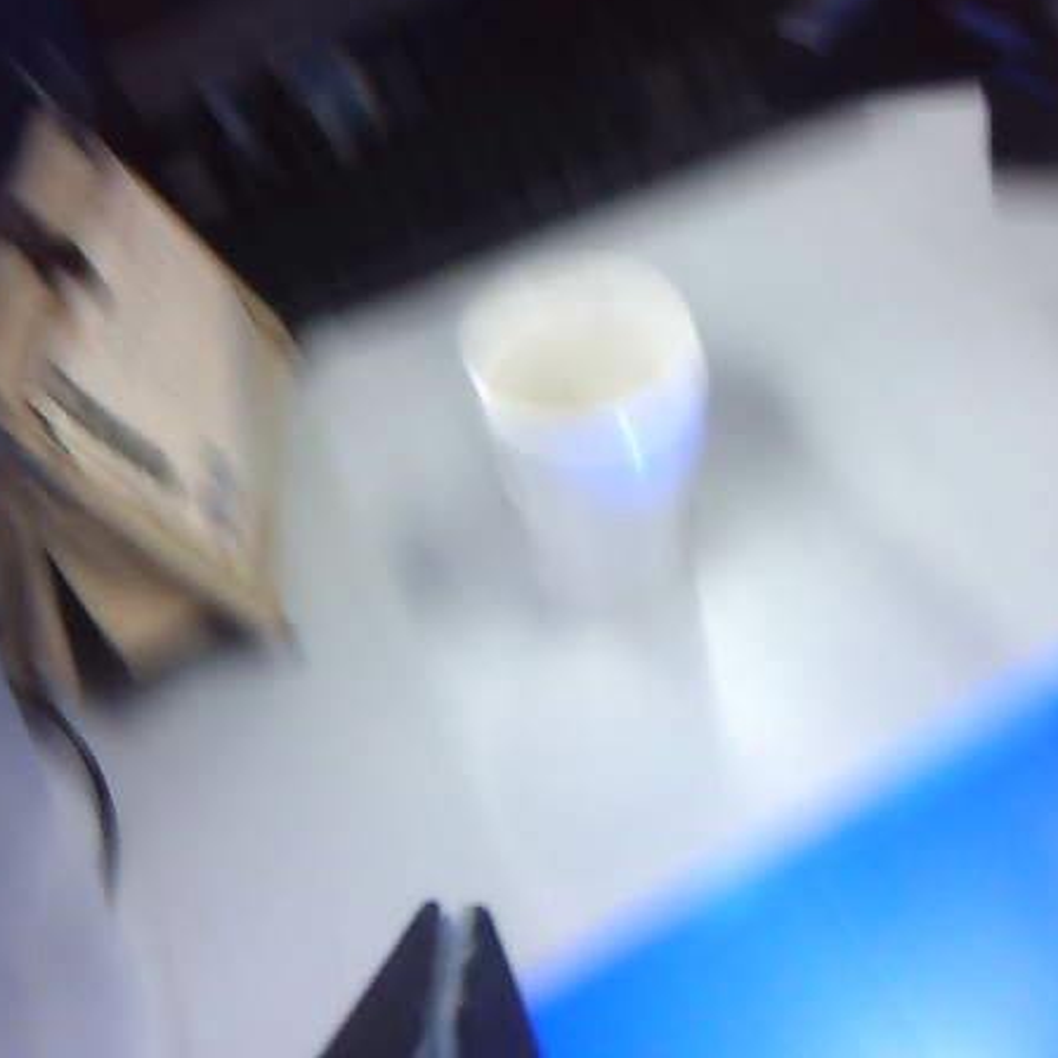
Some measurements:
object width the white cup (millimeters): 79
